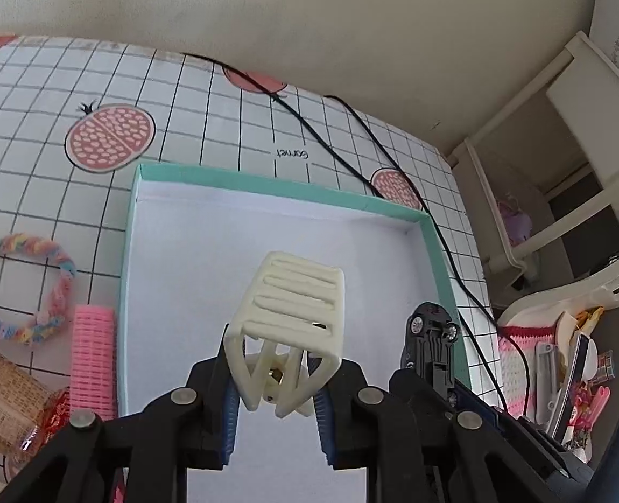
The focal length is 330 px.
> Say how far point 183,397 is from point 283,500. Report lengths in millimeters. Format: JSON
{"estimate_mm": 131}
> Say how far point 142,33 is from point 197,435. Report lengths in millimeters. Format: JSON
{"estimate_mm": 405}
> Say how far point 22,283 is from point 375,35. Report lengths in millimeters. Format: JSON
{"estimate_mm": 421}
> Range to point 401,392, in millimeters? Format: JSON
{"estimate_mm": 164}
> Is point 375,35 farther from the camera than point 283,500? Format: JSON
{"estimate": true}
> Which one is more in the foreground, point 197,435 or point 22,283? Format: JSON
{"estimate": "point 197,435"}
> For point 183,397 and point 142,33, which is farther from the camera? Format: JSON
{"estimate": "point 142,33"}
